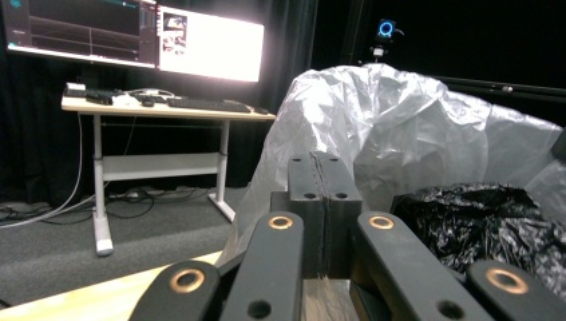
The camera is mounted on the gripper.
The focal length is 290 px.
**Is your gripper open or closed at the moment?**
It looks closed.

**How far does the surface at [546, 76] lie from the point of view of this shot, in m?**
0.85 metres

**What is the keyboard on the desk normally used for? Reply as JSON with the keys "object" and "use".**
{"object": "keyboard", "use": "typing text and commands into a computer"}

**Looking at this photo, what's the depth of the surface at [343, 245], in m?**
0.08 metres

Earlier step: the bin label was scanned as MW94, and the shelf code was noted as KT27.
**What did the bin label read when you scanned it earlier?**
MW94

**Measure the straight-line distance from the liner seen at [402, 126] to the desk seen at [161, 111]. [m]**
1.31 metres

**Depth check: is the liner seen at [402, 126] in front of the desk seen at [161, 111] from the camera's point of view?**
yes

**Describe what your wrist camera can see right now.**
My dark gripper fingers are in the foreground, in front of a large sheet of clear plastic and some crumpled black plastic on the right. On the left, a desk with a light top and pale metal legs holds a keyboard, with lit screens above it. The floor is grey carpet and the background is dark.

